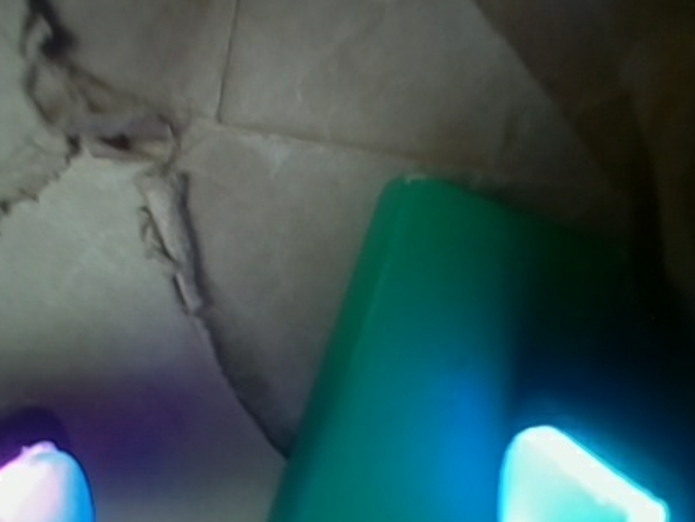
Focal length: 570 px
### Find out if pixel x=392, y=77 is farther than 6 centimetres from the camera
Yes

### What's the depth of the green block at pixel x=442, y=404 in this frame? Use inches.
About 3.0 inches

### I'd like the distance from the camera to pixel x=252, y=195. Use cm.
About 8.2 centimetres

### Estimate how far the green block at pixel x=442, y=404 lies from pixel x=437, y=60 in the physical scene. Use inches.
About 1.9 inches

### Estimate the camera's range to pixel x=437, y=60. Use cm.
About 8.4 centimetres

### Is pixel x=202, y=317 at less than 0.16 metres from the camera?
Yes

